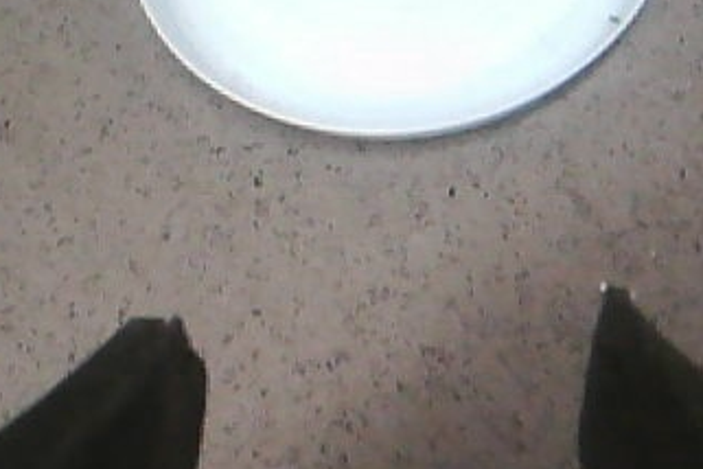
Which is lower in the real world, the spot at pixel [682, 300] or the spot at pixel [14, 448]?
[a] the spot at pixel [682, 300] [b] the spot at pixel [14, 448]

[a]

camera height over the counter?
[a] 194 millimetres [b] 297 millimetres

[b]

